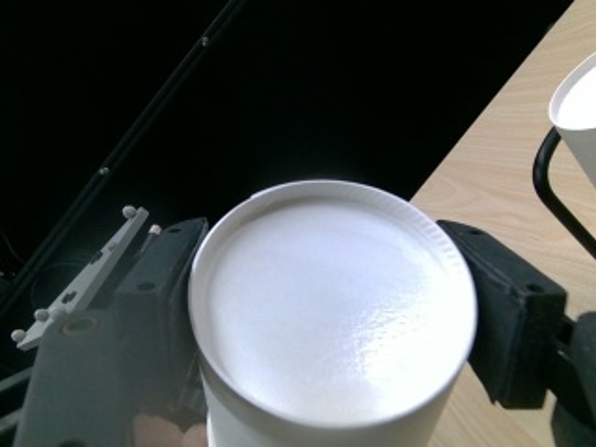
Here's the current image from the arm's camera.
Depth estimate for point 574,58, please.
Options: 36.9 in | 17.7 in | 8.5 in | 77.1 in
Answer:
17.7 in
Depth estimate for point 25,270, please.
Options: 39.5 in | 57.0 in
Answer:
39.5 in
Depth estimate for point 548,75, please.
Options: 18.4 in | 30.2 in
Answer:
18.4 in
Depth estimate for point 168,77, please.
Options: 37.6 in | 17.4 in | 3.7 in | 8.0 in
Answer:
37.6 in
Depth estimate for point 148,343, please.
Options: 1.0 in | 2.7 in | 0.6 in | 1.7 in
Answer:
2.7 in
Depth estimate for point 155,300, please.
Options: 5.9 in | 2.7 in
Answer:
2.7 in
